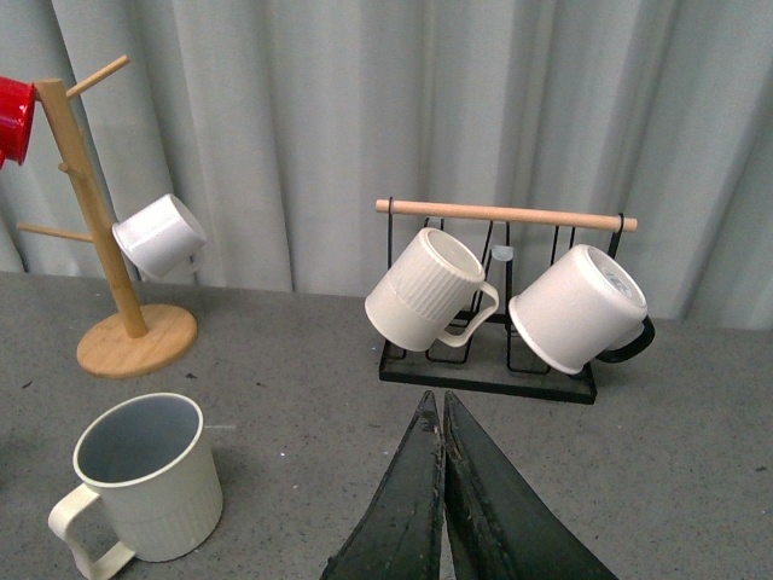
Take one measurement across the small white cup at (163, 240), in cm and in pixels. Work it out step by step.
Physical span ≈ 6.7 cm
Opposite edges: (142, 209), (179, 264)
Apparent span = √((179 - 142)² + (264 - 209)²) = 66 px
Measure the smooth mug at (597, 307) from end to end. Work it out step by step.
Physical span ≈ 11.1 cm
Opposite edges: (540, 355), (632, 278)
Apparent span = √((632 - 540)² + (355 - 278)²) = 120 px
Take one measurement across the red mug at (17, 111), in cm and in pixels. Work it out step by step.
Physical span ≈ 6.6 cm
Opposite edges: (17, 81), (17, 162)
Apparent span = 162 - 81 = 81 px
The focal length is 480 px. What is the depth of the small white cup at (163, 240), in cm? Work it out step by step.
Depth = focal length · physical span / apparent span = 480 · 6.7 / 66 = 48.7 cm
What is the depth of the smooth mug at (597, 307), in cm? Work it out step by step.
Depth = focal length · physical span / apparent span = 480 · 11.1 / 120 = 44.4 cm
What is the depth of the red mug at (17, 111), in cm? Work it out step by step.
Depth = focal length · physical span / apparent span = 480 · 6.6 / 81 = 39.1 cm
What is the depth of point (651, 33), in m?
0.484
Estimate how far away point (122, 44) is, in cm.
51.0
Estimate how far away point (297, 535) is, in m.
0.366
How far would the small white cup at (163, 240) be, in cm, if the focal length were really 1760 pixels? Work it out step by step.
Depth = focal length · physical span / apparent span = 1760 · 6.7 / 66 = 178.7 cm
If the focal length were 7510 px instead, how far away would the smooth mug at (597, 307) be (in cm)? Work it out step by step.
Depth = focal length · physical span / apparent span = 7510 · 11.1 / 120 = 694.7 cm
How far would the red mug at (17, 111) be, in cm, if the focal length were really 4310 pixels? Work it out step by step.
Depth = focal length · physical span / apparent span = 4310 · 6.6 / 81 = 351.2 cm
